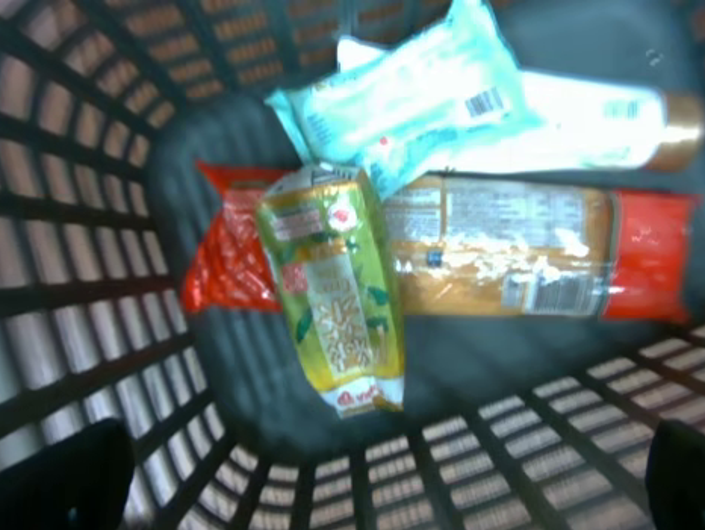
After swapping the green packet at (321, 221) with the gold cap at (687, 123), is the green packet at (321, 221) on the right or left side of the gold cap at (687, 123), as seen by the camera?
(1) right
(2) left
(1) right
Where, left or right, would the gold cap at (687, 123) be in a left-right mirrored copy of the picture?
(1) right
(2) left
(2) left
